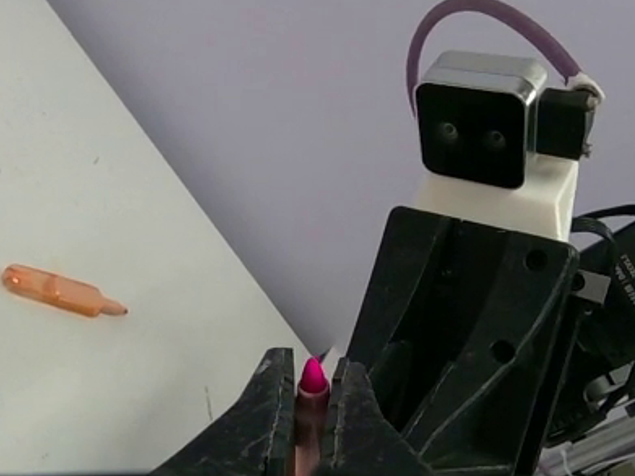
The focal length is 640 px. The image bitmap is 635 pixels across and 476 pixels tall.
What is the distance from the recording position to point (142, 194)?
707mm

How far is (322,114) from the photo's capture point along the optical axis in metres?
0.77

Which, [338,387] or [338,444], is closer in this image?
[338,444]

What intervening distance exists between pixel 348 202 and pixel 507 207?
558mm

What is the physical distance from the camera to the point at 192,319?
0.65m

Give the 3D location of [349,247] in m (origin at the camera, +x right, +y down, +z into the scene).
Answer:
(0.041, 0.013, 0.807)

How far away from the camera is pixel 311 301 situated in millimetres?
839

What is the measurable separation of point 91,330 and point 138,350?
0.05m

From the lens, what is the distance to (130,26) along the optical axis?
0.81 meters

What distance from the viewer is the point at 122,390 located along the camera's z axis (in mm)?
517

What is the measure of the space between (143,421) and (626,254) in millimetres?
394

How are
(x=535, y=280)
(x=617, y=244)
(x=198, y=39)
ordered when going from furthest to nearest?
(x=198, y=39)
(x=617, y=244)
(x=535, y=280)

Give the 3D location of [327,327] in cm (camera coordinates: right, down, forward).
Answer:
(1.3, 12.0, 84.4)

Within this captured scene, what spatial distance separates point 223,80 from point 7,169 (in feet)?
1.01

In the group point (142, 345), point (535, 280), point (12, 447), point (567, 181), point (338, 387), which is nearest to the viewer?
point (338, 387)

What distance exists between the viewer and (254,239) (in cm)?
83.6

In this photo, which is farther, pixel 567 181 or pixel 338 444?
pixel 567 181

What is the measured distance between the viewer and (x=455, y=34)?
711mm

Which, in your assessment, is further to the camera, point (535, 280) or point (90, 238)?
point (90, 238)

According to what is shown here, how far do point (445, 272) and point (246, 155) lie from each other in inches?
24.30

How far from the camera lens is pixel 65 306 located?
51.6cm

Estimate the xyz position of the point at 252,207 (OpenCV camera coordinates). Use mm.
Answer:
(-82, -38, 825)

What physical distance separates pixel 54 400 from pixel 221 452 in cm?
42.2
